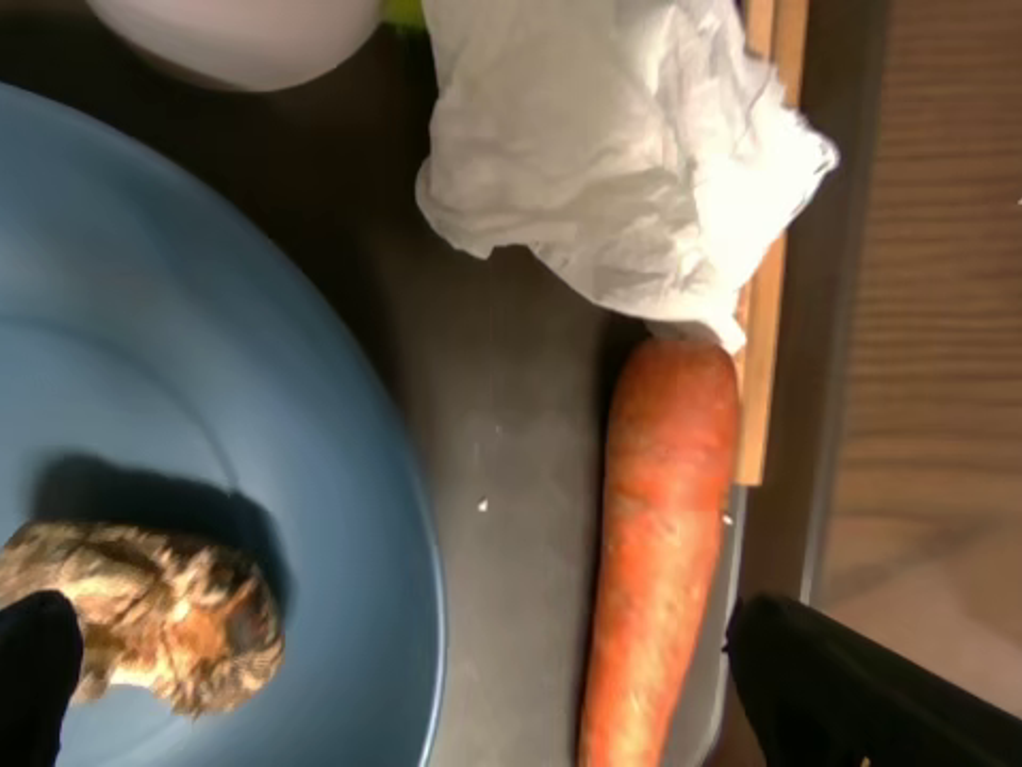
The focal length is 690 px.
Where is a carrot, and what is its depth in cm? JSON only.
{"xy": [676, 401], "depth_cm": 15.5}
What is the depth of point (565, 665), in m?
0.18
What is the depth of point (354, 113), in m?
0.16
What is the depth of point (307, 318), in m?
0.13
